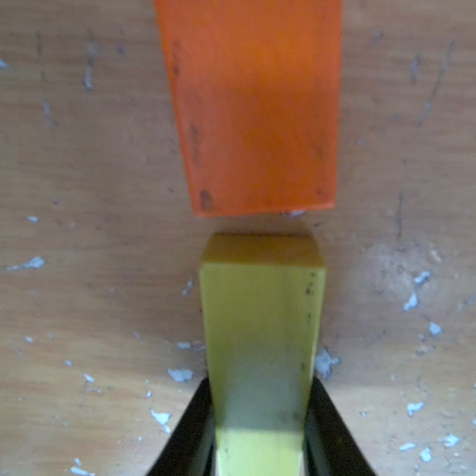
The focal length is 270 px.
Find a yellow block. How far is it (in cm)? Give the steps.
Location: (253, 413)
Opposite edges: (207, 355), (314, 355)
Apparent size = 314 - 207 = 107 px
Real size ~ 2.8 cm
Distance = focal length * real size / apparent size = 270 * 2.8 / 107 = 7.1 cm
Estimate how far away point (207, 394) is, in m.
0.08
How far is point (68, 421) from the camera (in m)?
0.10
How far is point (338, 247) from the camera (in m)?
0.07
